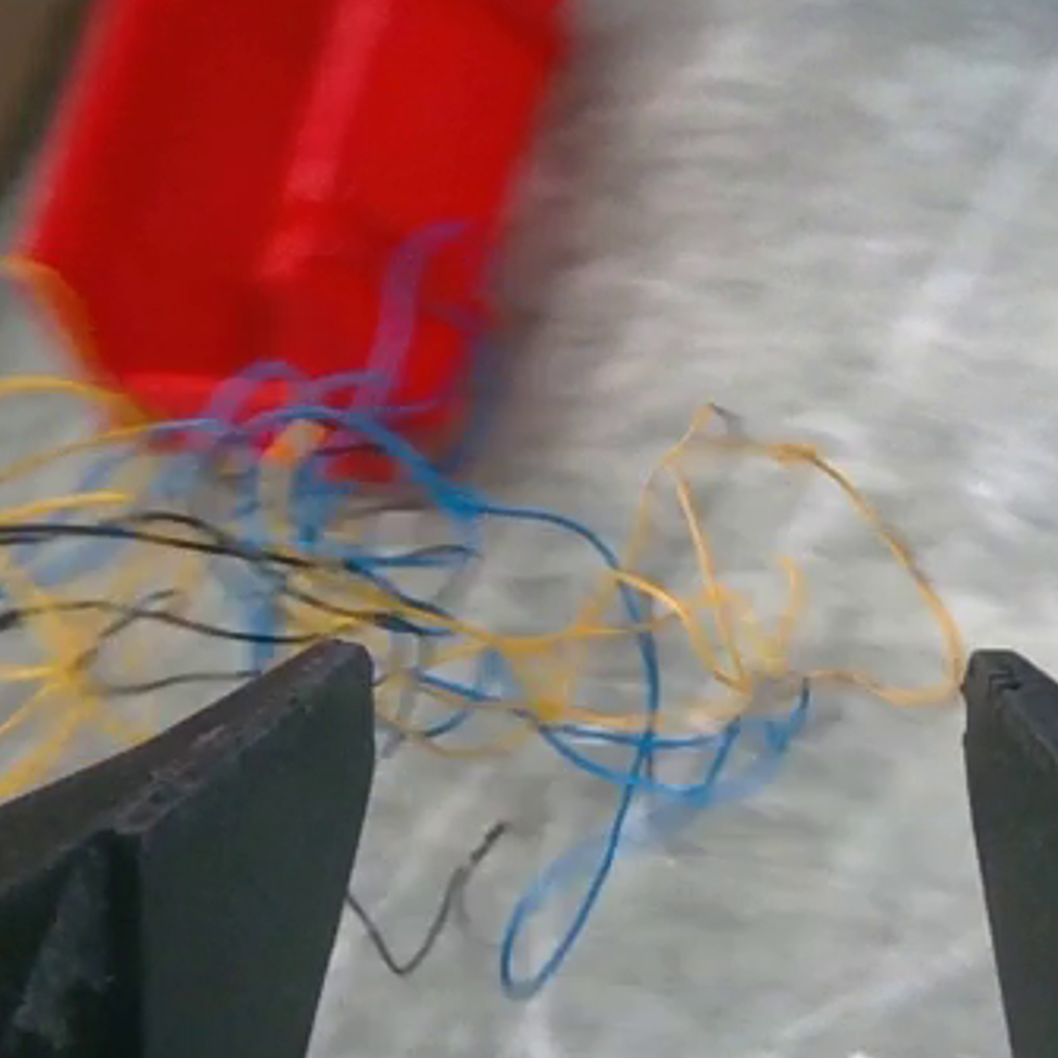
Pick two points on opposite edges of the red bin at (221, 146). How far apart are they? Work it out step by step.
Real size ≈ 13.7 cm
Edges: (79, 48), (515, 172)
Size in pixels = sqrt((515 - 79)^2 + (172 - 48)^2) = 453 px
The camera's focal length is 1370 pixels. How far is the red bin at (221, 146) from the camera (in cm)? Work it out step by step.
Distance = focal length * real size / size in pixels = 1370 * 13.7 / 453 = 41.4 cm
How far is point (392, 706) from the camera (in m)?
0.386
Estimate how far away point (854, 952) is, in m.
0.302
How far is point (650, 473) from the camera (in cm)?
36.3
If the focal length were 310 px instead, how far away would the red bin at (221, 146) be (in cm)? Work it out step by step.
Distance = focal length * real size / size in pixels = 310 * 13.7 / 453 = 9.4 cm
